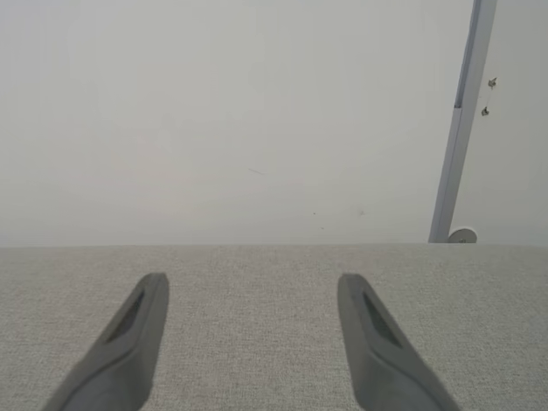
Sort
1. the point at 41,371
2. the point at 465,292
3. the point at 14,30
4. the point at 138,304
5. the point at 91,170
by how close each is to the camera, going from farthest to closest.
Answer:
the point at 91,170, the point at 14,30, the point at 465,292, the point at 41,371, the point at 138,304

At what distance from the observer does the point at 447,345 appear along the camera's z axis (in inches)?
11.53

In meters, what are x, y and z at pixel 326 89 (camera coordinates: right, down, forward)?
(0.061, -0.135, 0.517)

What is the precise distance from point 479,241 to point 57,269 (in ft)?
1.891

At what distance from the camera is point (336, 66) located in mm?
506

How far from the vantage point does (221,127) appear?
20.72 inches

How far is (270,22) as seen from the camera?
1.579 ft

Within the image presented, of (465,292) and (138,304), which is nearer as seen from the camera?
(138,304)

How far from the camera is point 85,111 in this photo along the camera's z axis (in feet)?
1.662

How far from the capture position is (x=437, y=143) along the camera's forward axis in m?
0.553

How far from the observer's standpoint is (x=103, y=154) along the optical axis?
531 mm

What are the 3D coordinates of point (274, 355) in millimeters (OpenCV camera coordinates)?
(0, 97, 279)

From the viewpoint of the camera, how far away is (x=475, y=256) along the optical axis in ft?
1.347

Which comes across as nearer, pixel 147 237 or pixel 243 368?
pixel 243 368

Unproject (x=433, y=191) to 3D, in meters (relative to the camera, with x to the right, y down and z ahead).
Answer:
(0.208, -0.018, 0.580)

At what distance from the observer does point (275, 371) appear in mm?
266

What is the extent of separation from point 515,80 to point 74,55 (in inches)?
21.17

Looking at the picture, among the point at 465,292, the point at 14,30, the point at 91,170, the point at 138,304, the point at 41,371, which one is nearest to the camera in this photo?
the point at 138,304

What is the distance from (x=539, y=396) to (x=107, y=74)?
49.4 cm

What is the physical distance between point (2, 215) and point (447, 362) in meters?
0.555

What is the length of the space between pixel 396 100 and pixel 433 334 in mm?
311

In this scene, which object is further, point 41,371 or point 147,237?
point 147,237

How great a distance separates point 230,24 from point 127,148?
0.630 ft
